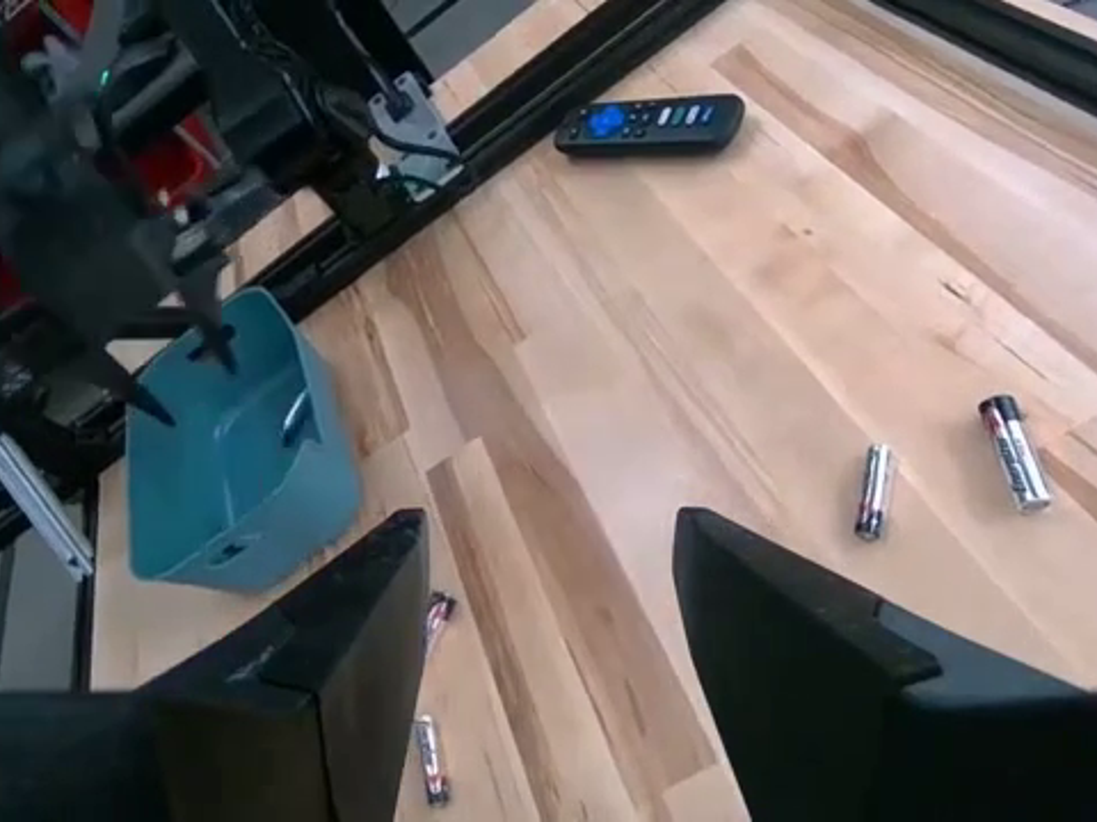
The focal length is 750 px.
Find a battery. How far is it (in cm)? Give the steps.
Position in the image: (997, 409)
Endpoints: (994, 398), (1038, 511)
Size in the image = √((1038 − 994)² + (511 − 398)²) = 121 px
Actual size ≈ 5.1 cm
Distance = focal length × actual size ÷ size in the image = 750 × 5.1 ÷ 121 = 31.6 cm
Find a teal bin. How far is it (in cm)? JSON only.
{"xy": [241, 480], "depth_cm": 57.6}
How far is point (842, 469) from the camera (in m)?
0.353
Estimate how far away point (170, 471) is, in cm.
54.7
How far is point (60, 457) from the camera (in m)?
0.673
